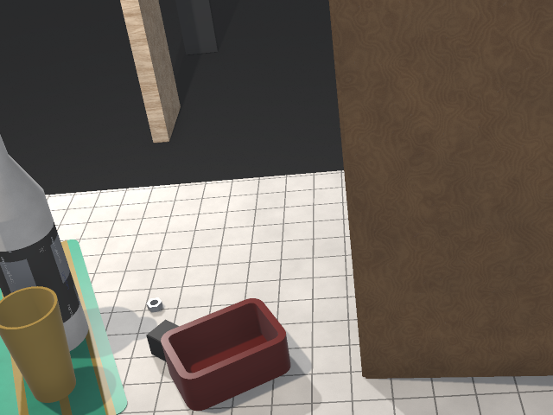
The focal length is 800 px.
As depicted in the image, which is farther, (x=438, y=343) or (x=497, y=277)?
(x=438, y=343)

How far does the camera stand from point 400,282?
74.5 centimetres

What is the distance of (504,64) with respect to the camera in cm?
61.8

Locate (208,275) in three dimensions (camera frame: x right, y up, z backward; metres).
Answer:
(-0.085, -0.085, -0.997)

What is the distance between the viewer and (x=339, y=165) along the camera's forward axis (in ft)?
7.812

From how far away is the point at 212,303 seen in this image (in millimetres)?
951

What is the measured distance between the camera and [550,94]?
0.628 m

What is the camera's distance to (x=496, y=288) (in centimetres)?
73.8

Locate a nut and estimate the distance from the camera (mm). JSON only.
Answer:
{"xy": [155, 305], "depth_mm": 946}

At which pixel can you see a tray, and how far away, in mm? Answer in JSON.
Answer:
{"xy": [222, 344], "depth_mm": 882}

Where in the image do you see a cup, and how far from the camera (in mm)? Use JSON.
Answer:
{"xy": [36, 341], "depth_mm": 790}

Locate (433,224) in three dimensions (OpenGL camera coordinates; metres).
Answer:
(0.138, -0.015, -0.706)

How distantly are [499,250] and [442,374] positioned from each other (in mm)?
161

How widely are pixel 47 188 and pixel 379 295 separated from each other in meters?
1.909

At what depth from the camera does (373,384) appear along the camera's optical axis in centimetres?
81.1

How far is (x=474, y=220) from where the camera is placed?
2.297ft

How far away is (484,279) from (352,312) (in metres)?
0.208

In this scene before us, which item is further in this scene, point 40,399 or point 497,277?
point 40,399

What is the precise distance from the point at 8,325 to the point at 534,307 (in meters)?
0.523
